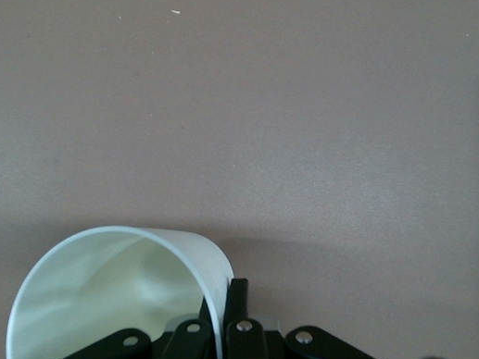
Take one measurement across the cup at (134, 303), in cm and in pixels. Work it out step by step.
Actual size ≈ 7.6 cm
Endpoints: (13, 305), (224, 302)
Size in the image = √((224 − 13)² + (305 − 302)²) = 211 px
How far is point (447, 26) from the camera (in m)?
0.241
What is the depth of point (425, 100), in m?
0.234
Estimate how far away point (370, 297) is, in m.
0.218
